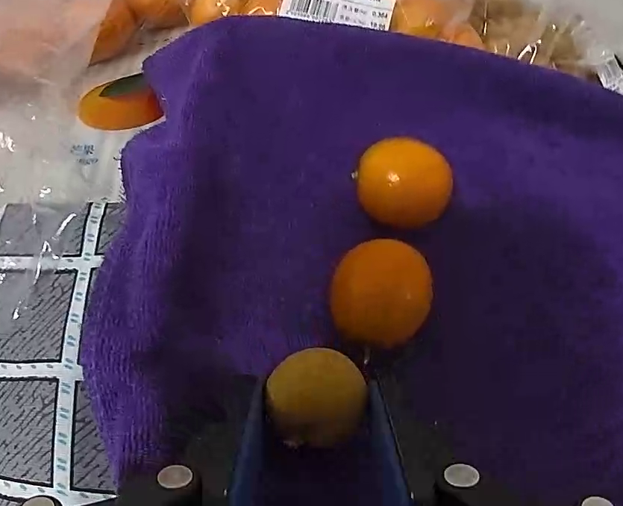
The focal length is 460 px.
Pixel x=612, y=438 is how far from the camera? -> Roughly 13.6 centimeters.
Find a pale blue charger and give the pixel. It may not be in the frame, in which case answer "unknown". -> unknown
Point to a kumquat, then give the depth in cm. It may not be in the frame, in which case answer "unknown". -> x=316, y=404, 10.8 centimeters
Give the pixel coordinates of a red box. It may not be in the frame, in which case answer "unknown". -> unknown
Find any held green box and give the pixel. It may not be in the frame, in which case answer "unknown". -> unknown
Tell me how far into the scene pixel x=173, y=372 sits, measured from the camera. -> Somewhere near 10.7 centimeters.
